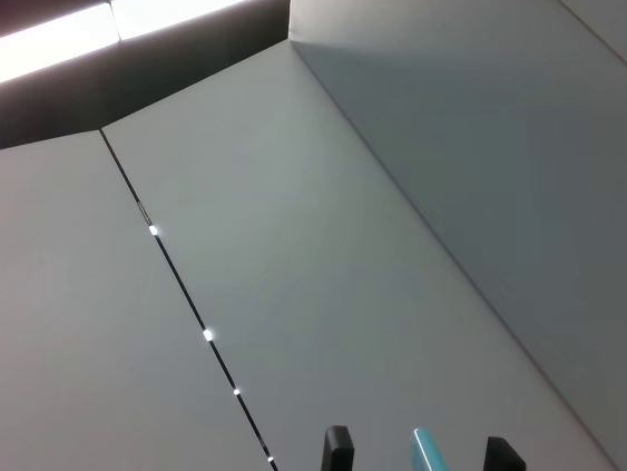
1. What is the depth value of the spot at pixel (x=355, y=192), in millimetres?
995 millimetres
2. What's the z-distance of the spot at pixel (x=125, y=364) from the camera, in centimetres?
85.9 centimetres
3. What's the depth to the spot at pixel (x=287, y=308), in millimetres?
907 millimetres
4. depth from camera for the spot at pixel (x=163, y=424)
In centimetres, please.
81.9 centimetres
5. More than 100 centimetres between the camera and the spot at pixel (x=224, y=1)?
yes
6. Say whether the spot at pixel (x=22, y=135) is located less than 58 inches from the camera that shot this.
no
